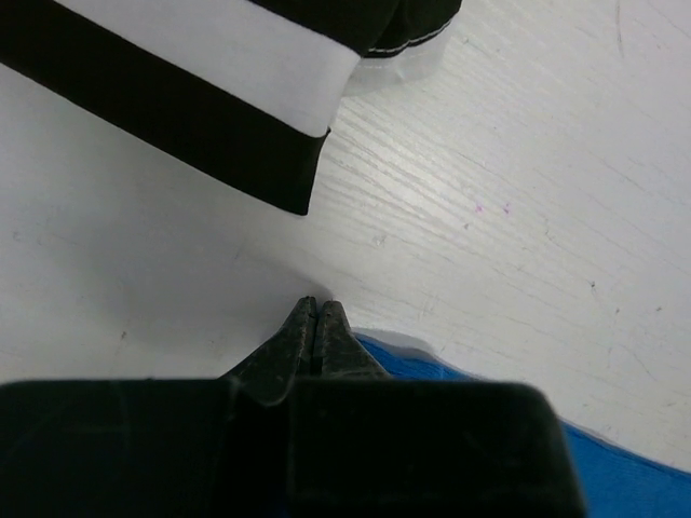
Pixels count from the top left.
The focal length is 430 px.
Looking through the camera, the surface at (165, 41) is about 87 millimetres away.
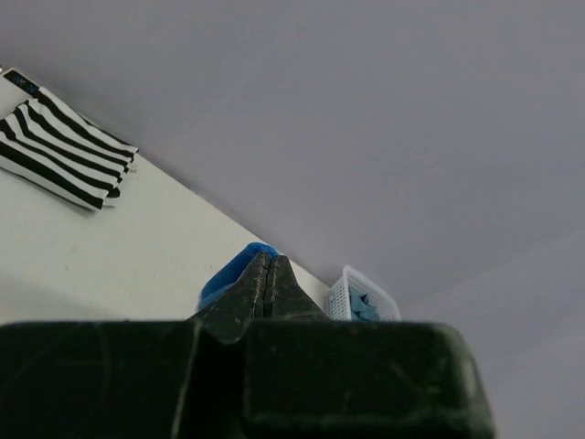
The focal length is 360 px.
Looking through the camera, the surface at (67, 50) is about 647 millimetres away.
